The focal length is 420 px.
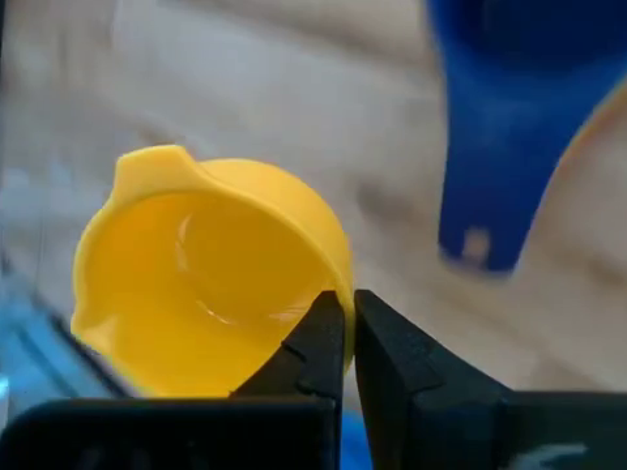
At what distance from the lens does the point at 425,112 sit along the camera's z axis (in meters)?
0.209

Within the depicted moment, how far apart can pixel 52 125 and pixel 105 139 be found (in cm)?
8.5

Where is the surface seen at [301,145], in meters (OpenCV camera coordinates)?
(-0.007, -0.052, 0.249)

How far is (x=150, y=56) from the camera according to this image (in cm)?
31.0

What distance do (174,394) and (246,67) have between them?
20.9 centimetres

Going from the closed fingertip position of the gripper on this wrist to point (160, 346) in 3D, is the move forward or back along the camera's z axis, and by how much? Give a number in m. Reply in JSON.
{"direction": "forward", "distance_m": 0.018}

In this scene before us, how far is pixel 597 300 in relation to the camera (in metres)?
0.179

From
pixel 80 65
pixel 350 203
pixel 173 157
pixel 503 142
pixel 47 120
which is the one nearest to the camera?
pixel 173 157

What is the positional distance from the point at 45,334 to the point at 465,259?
18.12 inches

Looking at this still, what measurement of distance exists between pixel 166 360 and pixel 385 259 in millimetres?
135

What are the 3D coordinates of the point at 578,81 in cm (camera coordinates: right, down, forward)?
(7.9, -4.6, 12.6)

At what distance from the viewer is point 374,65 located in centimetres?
22.0

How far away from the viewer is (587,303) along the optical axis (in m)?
0.182

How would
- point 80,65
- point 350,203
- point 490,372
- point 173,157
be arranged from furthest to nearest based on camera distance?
point 80,65, point 350,203, point 490,372, point 173,157

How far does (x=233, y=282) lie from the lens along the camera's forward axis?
0.450 ft

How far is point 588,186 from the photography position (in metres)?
0.177

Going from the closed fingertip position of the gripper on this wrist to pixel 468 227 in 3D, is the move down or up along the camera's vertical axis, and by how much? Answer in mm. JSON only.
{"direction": "up", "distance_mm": 22}

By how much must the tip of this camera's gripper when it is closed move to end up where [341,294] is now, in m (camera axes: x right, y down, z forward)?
(-0.003, -0.006, -0.015)

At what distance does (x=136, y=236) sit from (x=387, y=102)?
0.148 m

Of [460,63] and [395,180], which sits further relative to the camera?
[395,180]

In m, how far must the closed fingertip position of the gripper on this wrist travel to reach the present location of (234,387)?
0.045

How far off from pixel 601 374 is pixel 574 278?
0.043 meters

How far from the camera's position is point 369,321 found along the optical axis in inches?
3.34

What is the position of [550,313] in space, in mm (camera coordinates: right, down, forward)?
(106, 35, 189)

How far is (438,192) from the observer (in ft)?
0.690

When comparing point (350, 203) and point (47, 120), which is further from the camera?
point (47, 120)
